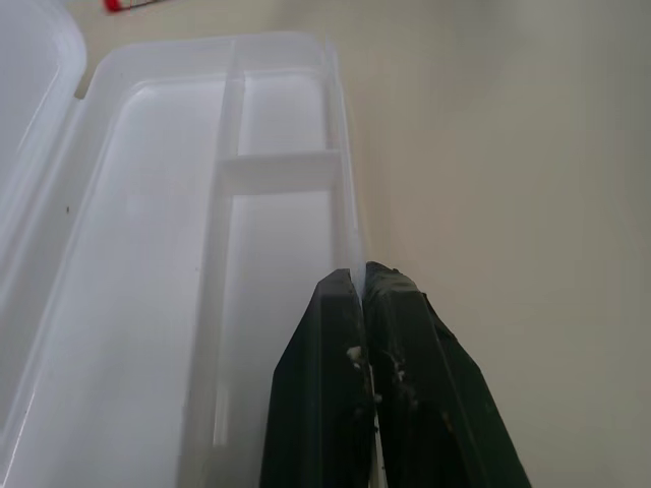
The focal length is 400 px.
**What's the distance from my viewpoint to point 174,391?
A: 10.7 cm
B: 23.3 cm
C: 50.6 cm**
A: 10.7 cm

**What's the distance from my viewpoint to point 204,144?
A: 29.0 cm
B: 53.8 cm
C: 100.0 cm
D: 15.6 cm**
D: 15.6 cm

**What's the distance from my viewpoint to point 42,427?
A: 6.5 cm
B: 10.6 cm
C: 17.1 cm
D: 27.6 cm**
B: 10.6 cm

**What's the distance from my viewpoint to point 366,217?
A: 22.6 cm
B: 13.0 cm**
B: 13.0 cm

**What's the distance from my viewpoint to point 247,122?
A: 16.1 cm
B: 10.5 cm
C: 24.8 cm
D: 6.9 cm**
A: 16.1 cm

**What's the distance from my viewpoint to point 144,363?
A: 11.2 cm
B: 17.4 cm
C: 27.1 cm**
A: 11.2 cm

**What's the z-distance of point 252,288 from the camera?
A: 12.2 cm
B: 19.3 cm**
A: 12.2 cm

